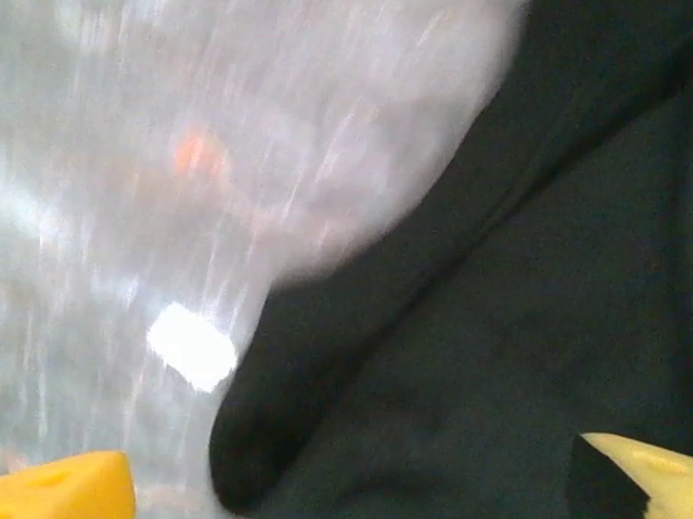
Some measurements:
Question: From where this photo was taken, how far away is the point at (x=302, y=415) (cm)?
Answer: About 20.9 centimetres.

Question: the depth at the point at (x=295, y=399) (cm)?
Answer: About 20.9 centimetres.

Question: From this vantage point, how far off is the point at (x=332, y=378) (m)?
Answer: About 0.206 metres.

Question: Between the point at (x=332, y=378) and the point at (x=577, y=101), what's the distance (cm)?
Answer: About 12.1 centimetres.

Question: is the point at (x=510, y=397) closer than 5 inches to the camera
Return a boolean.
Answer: False

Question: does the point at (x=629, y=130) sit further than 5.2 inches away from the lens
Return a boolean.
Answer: True

